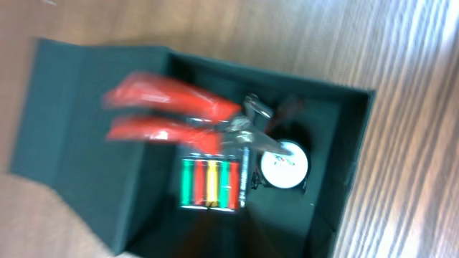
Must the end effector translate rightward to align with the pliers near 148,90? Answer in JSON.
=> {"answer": false}
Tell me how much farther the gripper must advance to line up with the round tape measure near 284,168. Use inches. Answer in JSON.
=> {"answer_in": 4.7}
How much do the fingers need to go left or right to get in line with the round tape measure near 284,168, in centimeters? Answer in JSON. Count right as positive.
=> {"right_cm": 5.4}
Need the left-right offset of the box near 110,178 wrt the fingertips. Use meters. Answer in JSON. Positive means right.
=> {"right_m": -0.120}
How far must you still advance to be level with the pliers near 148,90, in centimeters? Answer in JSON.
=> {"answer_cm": 9.0}
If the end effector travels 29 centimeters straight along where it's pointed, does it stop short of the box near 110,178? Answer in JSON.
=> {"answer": false}
